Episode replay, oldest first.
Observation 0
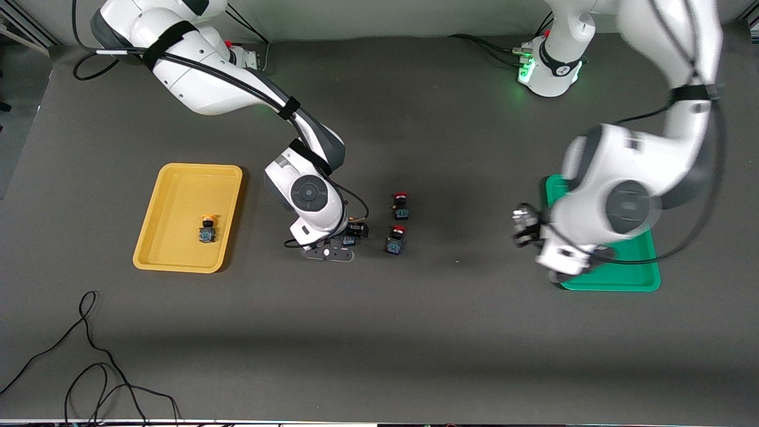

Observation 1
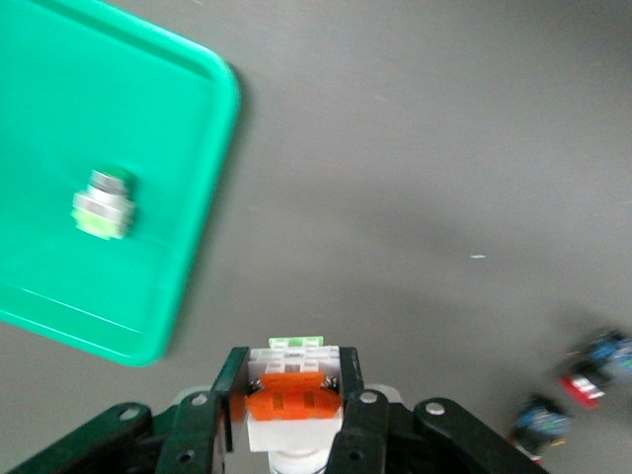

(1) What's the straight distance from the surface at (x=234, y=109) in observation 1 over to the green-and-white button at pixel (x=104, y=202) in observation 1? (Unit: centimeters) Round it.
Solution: 15
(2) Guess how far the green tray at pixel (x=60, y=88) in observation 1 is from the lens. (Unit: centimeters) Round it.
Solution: 34
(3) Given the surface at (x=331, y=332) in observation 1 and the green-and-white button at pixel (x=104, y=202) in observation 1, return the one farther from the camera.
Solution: surface at (x=331, y=332) in observation 1
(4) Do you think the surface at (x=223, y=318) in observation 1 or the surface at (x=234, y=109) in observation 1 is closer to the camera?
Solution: surface at (x=234, y=109) in observation 1
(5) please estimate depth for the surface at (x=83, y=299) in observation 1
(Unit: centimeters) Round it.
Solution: 42
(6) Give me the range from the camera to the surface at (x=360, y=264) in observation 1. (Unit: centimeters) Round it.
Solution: 38
